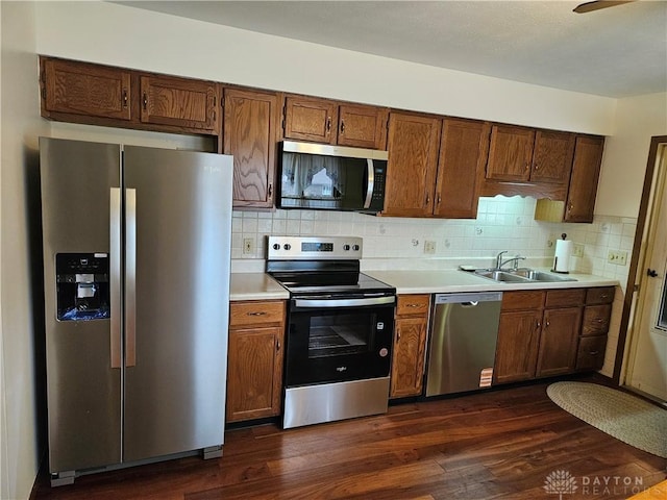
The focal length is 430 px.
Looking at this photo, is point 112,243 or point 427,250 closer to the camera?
point 112,243

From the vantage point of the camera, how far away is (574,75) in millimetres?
3129

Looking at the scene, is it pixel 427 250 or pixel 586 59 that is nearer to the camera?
pixel 586 59

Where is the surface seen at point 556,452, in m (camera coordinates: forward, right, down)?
(2.70, 1.39, 1.27)

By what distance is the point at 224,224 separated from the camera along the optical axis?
2264 millimetres

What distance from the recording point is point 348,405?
2896 millimetres

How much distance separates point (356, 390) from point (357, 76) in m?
2.11

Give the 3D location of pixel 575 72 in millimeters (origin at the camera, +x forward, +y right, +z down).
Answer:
(3053, 1714, -1257)

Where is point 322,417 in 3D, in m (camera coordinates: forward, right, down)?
(2.83, -0.07, 1.10)

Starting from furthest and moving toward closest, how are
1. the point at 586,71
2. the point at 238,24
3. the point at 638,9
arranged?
the point at 586,71, the point at 238,24, the point at 638,9

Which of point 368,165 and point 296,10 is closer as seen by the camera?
point 296,10

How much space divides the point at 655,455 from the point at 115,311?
3.29 m

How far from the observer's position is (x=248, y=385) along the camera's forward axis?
8.69 feet

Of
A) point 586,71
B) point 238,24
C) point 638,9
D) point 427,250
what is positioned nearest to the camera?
point 638,9

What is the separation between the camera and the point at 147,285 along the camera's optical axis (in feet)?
7.01

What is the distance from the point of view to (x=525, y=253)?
4.11m

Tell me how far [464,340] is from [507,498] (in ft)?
3.74

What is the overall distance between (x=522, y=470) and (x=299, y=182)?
219 centimetres

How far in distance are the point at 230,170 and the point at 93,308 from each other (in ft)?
3.14

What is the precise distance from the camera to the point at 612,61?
2781mm

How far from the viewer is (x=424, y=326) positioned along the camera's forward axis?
3080 millimetres

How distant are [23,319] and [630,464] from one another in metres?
3.40

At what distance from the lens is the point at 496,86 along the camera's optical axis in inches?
131
